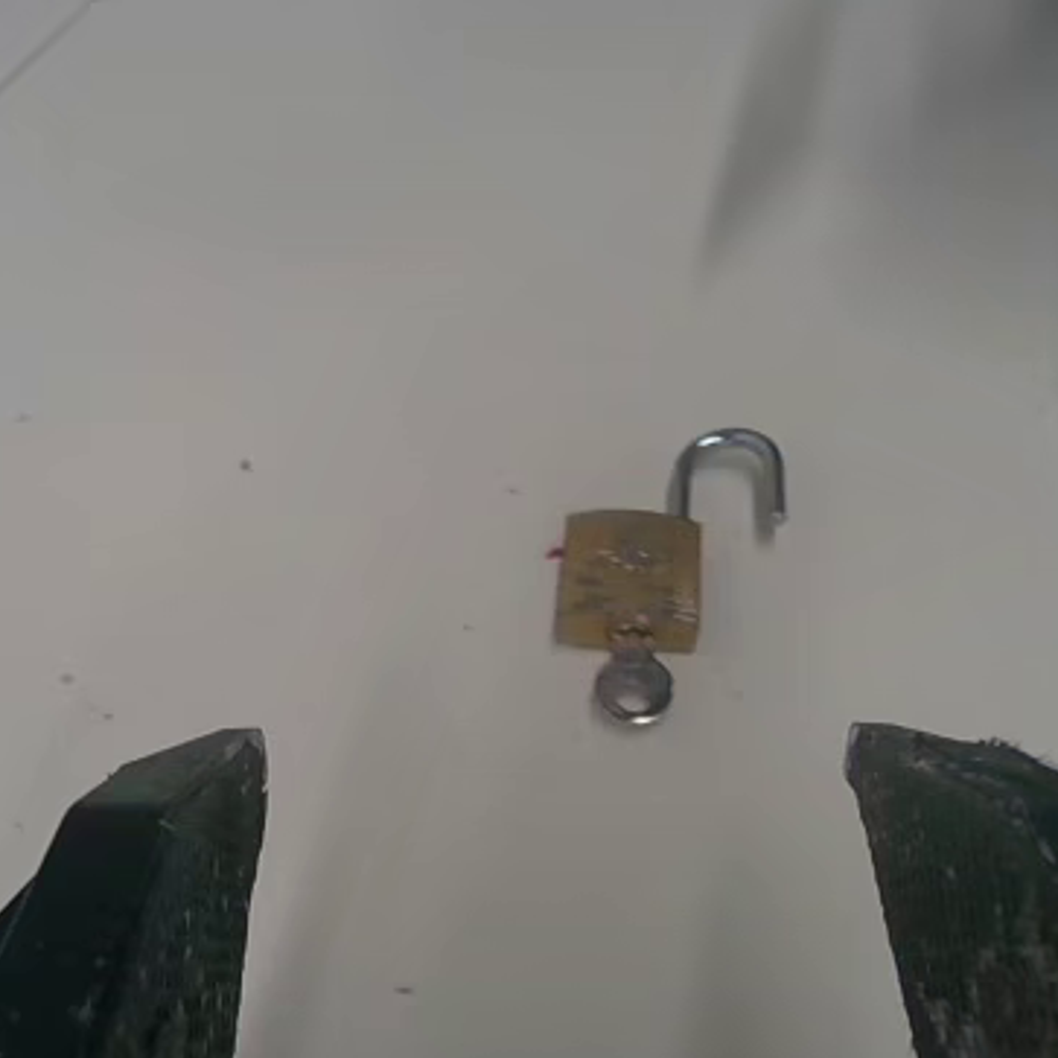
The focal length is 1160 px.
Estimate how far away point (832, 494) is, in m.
0.208
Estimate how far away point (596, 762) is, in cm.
18.4
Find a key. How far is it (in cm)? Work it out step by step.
Position in the image: (628, 683)
Endpoints: (596, 686), (671, 686)
Size in the image = 671 - 596 = 75 px
Physical size ~ 1.2 cm
Distance from the camera = focal length * physical size / size in the image = 1160 * 1.2 / 75 = 18.6 cm
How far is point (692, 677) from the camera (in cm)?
19.1
